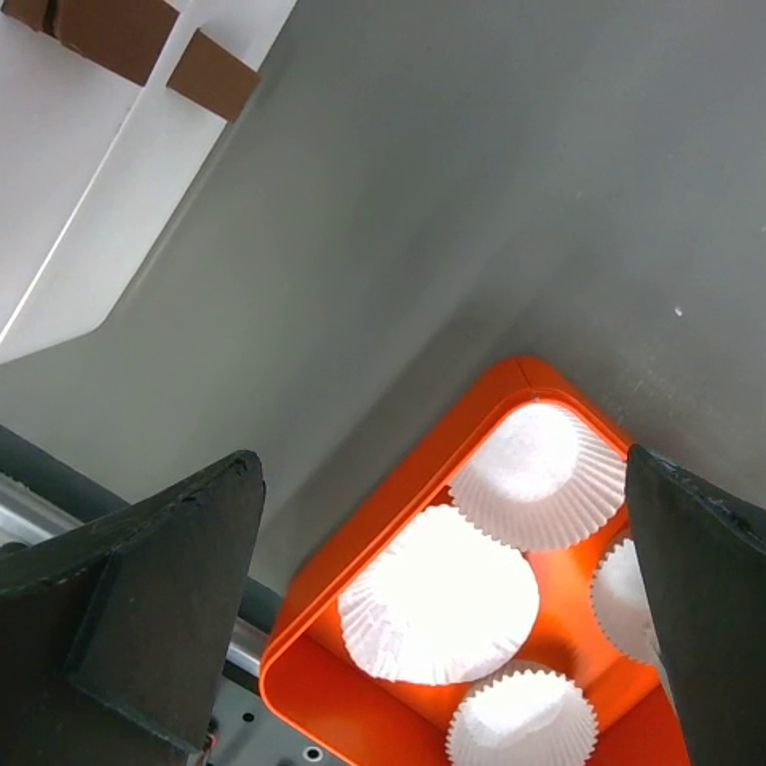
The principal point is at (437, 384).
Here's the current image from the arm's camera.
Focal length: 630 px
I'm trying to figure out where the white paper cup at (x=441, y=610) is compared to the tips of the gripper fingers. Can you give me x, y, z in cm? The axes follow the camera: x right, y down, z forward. (0.1, 9.2, 15.5)
